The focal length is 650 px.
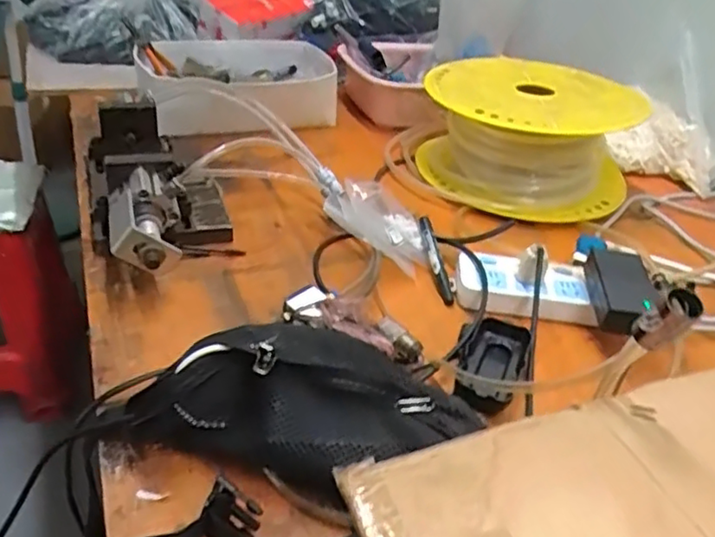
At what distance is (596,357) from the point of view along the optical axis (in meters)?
0.69

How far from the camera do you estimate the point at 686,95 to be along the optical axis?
101.2cm

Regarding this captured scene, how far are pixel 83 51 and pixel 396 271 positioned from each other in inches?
34.55

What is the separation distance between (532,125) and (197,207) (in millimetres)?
419

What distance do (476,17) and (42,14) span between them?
0.86 m

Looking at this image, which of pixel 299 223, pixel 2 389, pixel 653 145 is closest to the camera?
pixel 299 223

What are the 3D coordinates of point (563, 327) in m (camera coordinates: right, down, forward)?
(0.216, 0.062, 0.681)

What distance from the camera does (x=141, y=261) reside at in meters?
0.62

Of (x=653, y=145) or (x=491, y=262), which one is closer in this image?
(x=491, y=262)

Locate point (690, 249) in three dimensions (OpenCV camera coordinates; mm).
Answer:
(455, -25, 886)

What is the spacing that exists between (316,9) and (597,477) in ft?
4.00

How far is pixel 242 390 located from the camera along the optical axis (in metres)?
0.47

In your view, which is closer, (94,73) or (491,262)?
(491,262)

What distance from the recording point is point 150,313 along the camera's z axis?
63.8cm

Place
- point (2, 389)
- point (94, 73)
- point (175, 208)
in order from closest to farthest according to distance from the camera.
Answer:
point (175, 208), point (94, 73), point (2, 389)

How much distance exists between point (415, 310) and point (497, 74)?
434 millimetres

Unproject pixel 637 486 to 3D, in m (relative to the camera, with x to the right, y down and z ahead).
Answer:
(0.145, 0.112, 0.334)

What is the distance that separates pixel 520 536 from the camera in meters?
0.31

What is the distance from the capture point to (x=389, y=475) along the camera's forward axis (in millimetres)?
337

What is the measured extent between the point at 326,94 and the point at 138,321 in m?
0.59

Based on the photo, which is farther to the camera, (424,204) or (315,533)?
(424,204)

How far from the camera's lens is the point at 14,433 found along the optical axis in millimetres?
1484

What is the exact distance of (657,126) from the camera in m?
1.07
